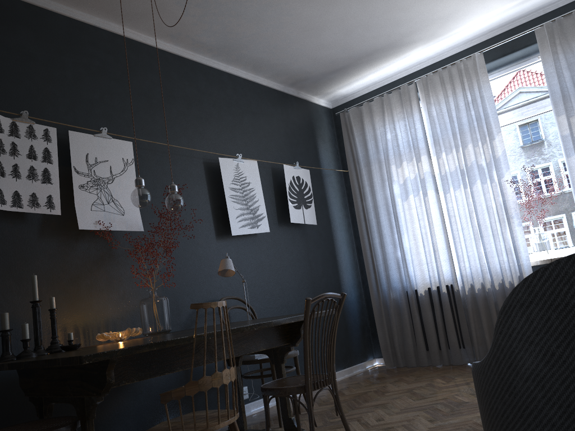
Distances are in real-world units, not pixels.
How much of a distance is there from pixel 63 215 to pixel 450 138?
343cm

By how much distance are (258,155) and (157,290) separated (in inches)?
67.7

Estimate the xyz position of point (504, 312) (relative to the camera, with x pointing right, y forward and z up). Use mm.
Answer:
(473, 1086, -194)

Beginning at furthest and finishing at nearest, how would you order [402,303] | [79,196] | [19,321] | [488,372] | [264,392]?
[402,303] > [79,196] > [19,321] > [264,392] > [488,372]

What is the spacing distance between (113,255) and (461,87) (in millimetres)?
3433

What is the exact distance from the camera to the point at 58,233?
3.04 meters

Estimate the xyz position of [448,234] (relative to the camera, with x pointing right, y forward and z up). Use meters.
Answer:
(1.52, 4.69, -0.11)

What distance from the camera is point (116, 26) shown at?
3.68 meters

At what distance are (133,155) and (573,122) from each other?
3456mm

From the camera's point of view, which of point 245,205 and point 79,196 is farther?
point 245,205

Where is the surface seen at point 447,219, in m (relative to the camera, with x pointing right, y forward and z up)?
(1.51, 4.70, 0.04)

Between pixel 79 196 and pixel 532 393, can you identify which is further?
pixel 79 196

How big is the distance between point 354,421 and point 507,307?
2.35 m

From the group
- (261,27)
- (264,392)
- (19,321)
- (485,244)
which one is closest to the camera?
(264,392)

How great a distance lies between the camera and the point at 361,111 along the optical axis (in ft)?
17.7

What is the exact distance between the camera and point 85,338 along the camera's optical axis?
3.03 m

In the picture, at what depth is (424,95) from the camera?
484 cm

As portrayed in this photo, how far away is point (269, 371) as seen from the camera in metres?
4.14

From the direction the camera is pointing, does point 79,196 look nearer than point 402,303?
Yes

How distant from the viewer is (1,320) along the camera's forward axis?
96.4 inches

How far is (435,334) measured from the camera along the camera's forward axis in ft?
15.7

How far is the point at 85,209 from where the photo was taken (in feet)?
10.2

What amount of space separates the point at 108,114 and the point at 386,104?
2.86m
